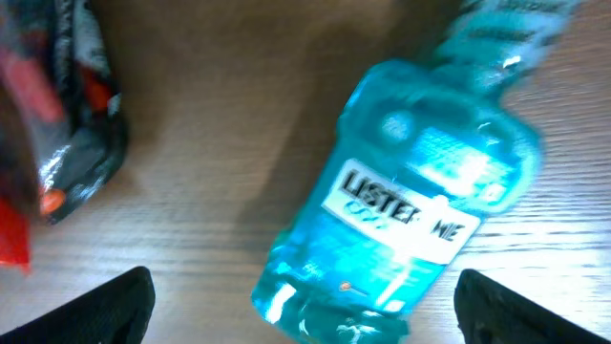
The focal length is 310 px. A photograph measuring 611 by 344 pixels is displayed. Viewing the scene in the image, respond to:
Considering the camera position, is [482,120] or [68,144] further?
[68,144]

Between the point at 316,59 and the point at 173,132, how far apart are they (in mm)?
85

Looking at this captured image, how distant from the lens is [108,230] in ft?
0.636

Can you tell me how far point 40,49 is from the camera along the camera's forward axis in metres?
0.136

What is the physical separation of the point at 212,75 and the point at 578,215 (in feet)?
0.615

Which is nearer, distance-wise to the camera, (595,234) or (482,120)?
(482,120)

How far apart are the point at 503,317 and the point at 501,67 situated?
0.077 metres

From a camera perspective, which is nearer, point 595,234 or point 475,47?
point 475,47

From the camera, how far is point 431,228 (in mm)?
119

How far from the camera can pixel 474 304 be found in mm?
85

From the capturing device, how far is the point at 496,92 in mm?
106

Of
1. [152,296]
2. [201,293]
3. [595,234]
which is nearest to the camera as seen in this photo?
[152,296]

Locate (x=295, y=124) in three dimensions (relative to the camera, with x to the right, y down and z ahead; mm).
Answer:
(-4, -23, 154)

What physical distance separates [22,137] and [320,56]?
182 mm

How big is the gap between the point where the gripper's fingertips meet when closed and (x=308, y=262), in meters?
0.043

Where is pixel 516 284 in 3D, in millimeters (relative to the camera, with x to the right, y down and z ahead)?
(111, 59, 160)

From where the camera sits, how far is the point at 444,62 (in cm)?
11.0

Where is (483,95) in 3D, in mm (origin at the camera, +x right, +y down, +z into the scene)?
(61, -26, 105)

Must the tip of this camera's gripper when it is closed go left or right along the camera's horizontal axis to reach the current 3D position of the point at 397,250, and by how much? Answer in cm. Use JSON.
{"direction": "right", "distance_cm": 3.8}

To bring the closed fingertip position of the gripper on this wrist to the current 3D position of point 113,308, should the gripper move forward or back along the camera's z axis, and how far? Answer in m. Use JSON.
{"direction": "back", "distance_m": 0.019}

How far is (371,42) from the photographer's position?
0.449ft

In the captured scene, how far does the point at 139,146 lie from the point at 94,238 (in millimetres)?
76

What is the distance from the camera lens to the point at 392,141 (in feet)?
0.363

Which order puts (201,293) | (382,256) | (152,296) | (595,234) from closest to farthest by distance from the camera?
(152,296) → (382,256) → (595,234) → (201,293)

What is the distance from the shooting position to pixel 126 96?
6.47 inches

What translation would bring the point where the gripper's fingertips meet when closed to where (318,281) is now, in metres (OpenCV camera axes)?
(0.007, 0.014, 0.042)

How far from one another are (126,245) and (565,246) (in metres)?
0.244
